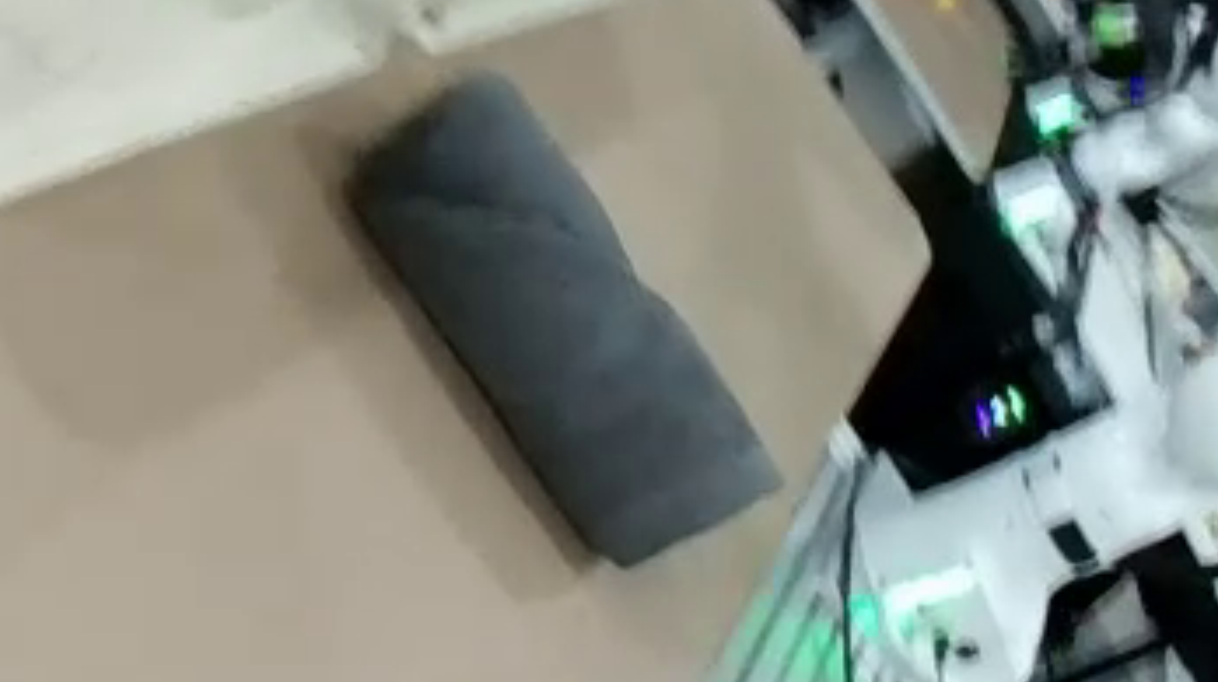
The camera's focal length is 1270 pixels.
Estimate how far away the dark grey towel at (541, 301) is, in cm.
50.5
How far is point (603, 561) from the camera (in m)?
0.54
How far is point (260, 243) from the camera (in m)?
0.46
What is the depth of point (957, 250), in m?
2.03
